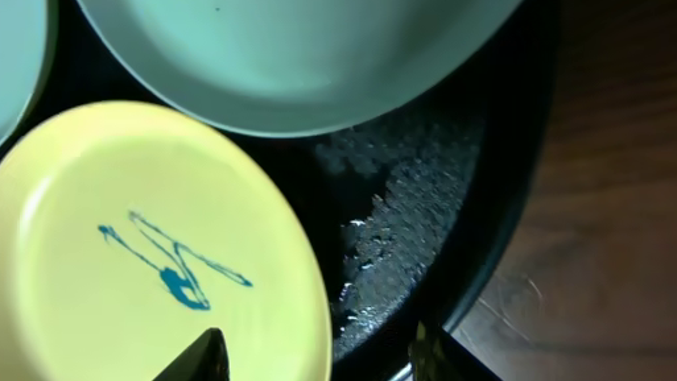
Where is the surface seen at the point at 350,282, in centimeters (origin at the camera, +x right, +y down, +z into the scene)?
(0.5, 3.9, 18.1)

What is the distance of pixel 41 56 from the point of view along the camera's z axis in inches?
6.68

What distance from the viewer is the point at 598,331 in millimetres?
170

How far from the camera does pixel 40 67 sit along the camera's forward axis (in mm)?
171

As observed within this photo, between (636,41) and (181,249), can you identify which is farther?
(181,249)

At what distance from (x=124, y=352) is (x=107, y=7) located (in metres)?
0.157

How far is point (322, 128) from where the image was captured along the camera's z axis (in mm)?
145

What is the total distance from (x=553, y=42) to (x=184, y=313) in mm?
180

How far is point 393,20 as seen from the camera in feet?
0.515

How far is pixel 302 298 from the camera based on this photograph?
0.172 m

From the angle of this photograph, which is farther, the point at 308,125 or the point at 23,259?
the point at 23,259

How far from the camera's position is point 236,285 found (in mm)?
182

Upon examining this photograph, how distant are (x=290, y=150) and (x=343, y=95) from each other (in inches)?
1.24

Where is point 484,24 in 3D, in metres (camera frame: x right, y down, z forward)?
(0.046, -0.053, 0.140)

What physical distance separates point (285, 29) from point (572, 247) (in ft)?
0.445

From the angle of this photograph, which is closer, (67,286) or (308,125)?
(308,125)

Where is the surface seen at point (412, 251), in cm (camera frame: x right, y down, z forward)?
(2.9, 2.4, 17.4)

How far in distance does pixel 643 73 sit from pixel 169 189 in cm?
18.1

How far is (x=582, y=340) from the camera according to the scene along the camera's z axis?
0.563 ft

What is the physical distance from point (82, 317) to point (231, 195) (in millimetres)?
106

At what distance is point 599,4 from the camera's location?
0.489ft
